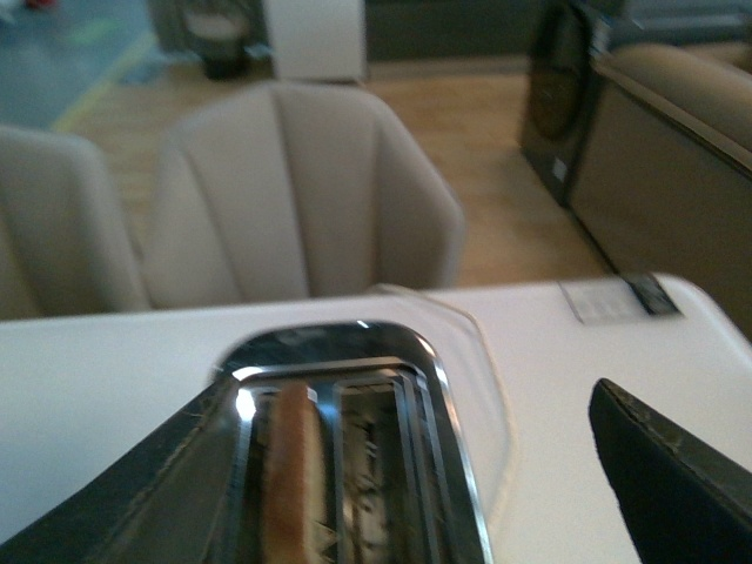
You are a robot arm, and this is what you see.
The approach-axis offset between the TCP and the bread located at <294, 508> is 0.055 meters.
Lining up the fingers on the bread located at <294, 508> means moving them 0.044 meters to the left and 0.120 meters down.
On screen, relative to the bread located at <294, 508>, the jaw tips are higher.
